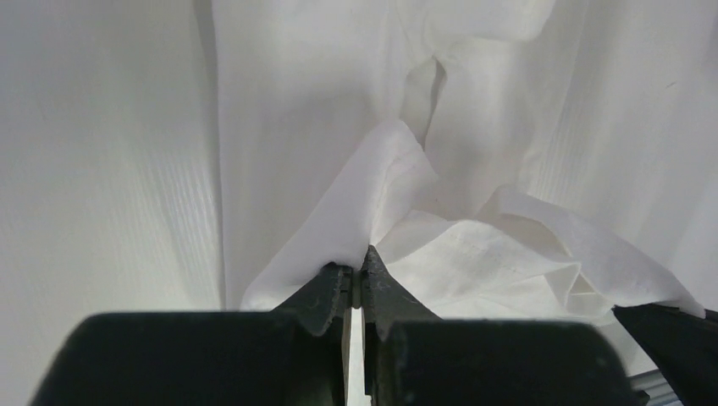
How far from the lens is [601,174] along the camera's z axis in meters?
0.315

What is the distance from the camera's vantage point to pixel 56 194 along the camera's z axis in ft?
0.652

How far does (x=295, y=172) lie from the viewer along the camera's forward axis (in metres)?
0.233

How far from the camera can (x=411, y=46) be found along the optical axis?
221mm

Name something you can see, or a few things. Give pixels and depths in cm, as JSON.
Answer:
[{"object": "lifted hem", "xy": [373, 212], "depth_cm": 14.8}]

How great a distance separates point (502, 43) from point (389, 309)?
0.729 ft

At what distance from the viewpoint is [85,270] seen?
22.0 cm

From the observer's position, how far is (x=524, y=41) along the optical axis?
24.1cm

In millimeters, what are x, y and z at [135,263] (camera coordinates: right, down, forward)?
(-142, 36, 227)

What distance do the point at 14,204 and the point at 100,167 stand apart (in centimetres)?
4.8

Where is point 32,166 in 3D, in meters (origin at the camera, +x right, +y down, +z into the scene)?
(-0.174, -0.022, 0.190)

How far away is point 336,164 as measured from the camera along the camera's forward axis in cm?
24.0

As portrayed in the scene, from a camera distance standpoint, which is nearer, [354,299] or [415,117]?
[354,299]

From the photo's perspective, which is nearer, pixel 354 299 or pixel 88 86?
pixel 354 299

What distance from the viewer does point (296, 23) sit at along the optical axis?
7.81 inches

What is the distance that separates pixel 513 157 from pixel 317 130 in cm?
15.4

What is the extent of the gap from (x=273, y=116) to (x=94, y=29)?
9.4 centimetres

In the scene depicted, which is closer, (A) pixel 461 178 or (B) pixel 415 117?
(B) pixel 415 117
